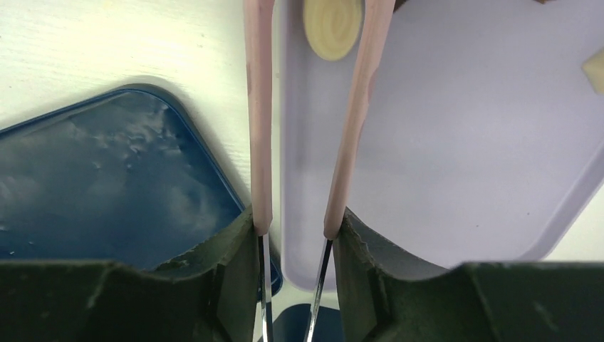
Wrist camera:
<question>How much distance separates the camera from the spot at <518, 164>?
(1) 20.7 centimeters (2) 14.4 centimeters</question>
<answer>1</answer>
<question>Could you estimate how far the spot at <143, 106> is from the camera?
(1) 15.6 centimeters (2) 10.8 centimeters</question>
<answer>1</answer>
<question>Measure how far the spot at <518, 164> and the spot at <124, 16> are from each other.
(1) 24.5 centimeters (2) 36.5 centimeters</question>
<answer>1</answer>
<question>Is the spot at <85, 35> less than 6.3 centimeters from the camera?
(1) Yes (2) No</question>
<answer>2</answer>
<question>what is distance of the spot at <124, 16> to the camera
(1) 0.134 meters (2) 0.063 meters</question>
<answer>1</answer>
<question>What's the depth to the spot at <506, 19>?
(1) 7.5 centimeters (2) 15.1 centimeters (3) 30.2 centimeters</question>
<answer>2</answer>
